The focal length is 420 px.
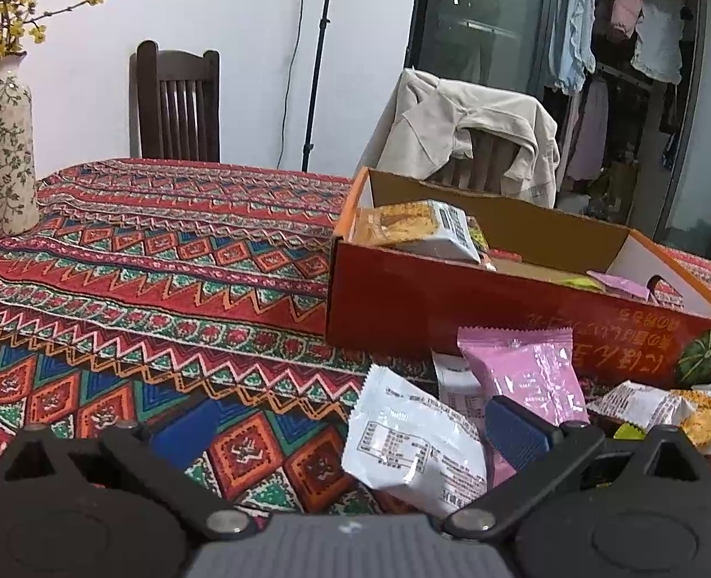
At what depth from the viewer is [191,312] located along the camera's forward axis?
266 mm

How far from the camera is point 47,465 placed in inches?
2.73

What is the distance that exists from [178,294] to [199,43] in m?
0.935

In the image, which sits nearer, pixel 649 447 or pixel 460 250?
pixel 649 447

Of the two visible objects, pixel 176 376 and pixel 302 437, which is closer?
pixel 302 437

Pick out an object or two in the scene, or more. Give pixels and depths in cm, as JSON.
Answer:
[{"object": "flowered vase", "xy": [4, 157], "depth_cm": 29.0}, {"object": "white packet", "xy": [411, 450], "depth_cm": 15.7}, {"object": "pink packet", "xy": [524, 371], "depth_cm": 19.4}, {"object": "red patterned cloth", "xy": [129, 270], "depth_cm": 30.4}, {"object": "box", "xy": [468, 308], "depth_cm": 23.2}]

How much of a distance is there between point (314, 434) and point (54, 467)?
138 millimetres

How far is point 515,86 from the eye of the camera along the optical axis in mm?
1814

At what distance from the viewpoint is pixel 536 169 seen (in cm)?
112.3

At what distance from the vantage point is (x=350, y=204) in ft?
0.938

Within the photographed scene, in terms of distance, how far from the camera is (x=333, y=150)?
70.19 inches

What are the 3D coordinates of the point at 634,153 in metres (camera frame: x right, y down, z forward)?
(2.672, -1.307, 3.232)

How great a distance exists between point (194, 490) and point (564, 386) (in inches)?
7.62

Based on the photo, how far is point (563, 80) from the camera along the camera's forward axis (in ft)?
6.952

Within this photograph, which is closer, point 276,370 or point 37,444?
point 37,444

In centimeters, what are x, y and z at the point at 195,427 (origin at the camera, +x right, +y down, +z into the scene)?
(-4.7, 4.1, 11.3)

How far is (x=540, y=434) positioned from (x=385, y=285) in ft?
0.470

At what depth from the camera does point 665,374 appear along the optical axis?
0.801 ft
